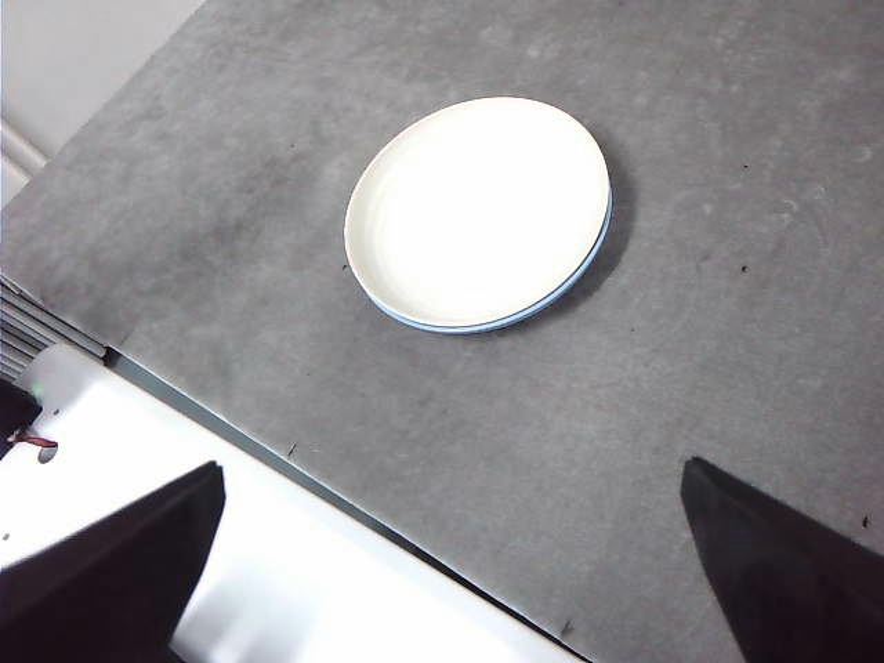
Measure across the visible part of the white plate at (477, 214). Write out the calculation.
Actual size ≈ 19.9 cm
Edge pixels: (355, 277), (601, 154)
Size in pixels = √((601 − 355)² + (277 − 154)²) = 275 px
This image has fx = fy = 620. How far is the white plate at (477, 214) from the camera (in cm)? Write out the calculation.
Distance from the camera = focal length × actual size ÷ size in pixels = 620 × 19.9 ÷ 275 = 44.9 cm
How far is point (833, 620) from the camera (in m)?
0.08
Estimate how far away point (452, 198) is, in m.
0.50
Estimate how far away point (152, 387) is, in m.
0.52
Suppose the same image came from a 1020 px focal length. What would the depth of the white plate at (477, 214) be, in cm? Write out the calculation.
Distance from the camera = focal length × actual size ÷ size in pixels = 1020 × 19.9 ÷ 275 = 73.8 cm
